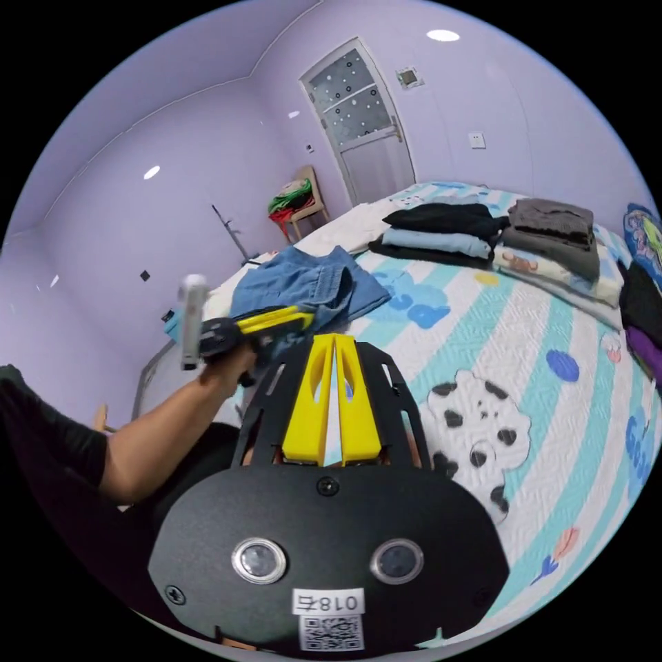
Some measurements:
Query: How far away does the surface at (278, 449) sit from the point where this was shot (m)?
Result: Roughly 0.061 meters.
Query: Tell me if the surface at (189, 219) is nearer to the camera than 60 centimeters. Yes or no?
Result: No.
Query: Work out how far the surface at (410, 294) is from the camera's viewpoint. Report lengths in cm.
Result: Roughly 33.8 centimeters.
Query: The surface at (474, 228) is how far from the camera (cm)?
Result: Roughly 28.8 centimeters.
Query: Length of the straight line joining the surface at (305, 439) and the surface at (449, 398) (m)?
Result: Roughly 0.209 meters.
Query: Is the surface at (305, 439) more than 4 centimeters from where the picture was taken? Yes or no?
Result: Yes.
